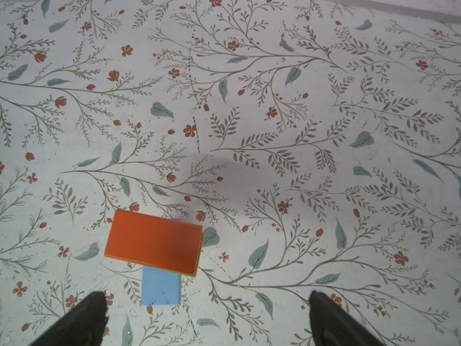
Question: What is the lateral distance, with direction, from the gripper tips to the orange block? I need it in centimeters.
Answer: Close to 2.9 centimetres to the left.

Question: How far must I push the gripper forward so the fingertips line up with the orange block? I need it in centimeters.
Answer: 4.7 centimetres from the fingertips.

